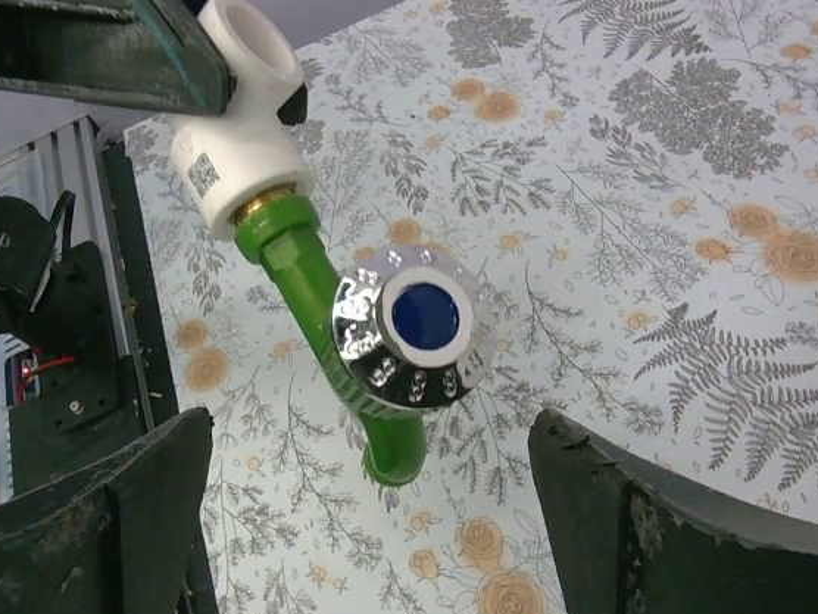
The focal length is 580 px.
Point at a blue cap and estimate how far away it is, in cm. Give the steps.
Position in the image: (420, 327)
Edges: (392, 316), (458, 316)
Span in pixels = 458 - 392 = 66 px
Actual span ≈ 1.7 cm
Distance = focal length · actual span / span in pixels = 580 · 1.7 / 66 = 14.9 cm
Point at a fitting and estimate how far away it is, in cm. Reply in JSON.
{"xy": [236, 131], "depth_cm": 16.7}
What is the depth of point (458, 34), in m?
0.595
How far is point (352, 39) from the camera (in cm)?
63.1
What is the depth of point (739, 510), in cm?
8.4
